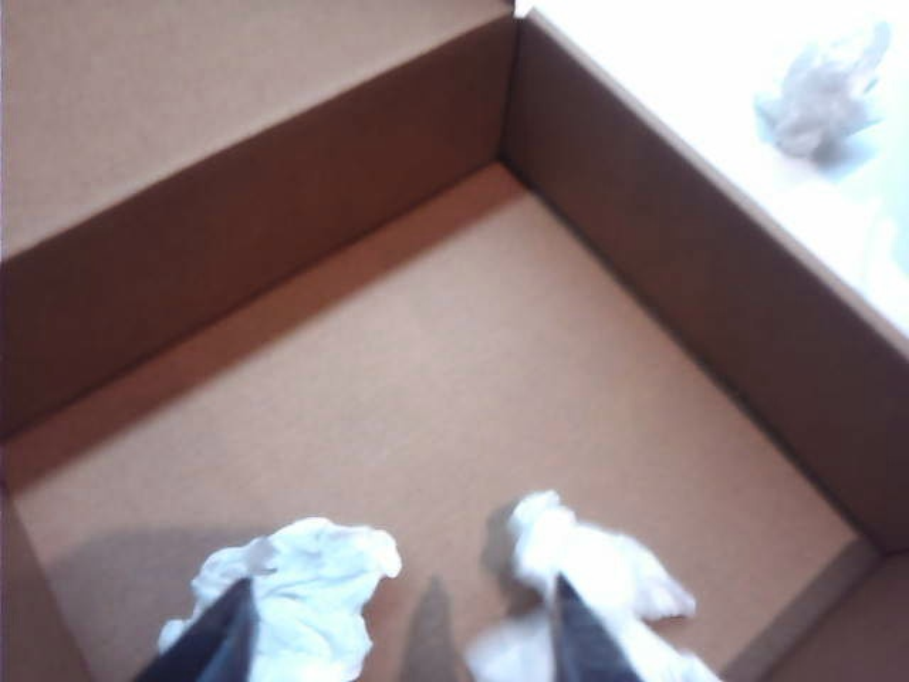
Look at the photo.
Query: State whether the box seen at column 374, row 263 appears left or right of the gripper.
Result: left
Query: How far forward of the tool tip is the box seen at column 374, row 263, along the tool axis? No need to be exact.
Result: 14cm
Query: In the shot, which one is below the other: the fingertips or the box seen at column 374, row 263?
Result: the fingertips
